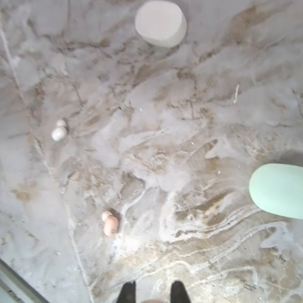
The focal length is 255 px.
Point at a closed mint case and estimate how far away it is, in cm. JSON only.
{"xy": [287, 190], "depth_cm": 21.1}
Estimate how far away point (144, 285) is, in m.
0.284
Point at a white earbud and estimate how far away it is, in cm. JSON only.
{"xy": [59, 130], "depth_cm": 34.8}
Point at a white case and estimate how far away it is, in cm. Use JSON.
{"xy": [160, 24], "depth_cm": 28.1}
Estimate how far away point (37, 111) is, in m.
0.387
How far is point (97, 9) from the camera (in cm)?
35.5
